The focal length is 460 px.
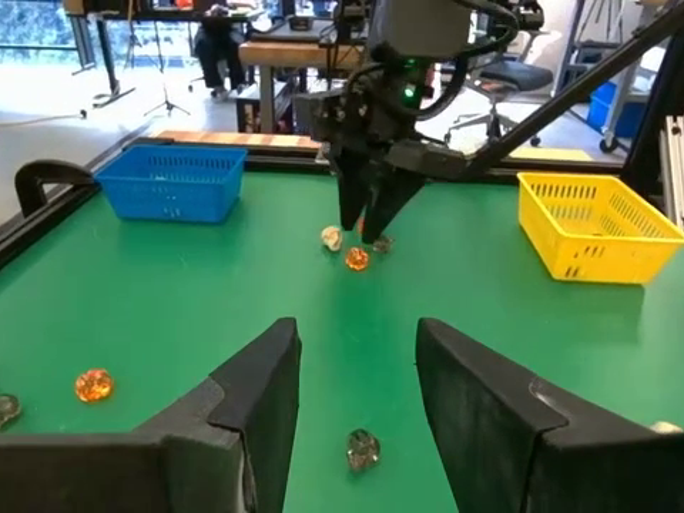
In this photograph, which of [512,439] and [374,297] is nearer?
[512,439]

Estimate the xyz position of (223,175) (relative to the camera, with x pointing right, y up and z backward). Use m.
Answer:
(-0.155, 0.104, -0.591)

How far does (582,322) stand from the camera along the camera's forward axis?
408 millimetres

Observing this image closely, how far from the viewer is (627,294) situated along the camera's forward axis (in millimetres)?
449

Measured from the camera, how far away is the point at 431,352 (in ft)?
0.31

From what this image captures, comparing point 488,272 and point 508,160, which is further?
point 508,160

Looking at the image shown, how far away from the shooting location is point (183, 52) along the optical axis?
13.455 feet

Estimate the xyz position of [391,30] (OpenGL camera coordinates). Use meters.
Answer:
(0.033, 0.155, -0.319)

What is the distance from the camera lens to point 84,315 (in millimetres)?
379

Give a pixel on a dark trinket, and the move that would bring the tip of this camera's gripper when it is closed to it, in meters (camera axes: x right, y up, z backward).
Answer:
[361, 452], offset (0.008, -0.097, -0.165)

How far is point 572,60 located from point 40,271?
417.6 centimetres

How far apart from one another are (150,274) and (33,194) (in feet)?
0.87

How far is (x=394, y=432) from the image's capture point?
29.3 cm

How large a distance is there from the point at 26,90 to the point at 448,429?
5.10 metres

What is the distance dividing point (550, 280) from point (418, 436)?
0.821ft

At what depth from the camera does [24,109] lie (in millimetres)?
3609

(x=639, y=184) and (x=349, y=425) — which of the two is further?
(x=639, y=184)

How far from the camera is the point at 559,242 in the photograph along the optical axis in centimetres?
44.1
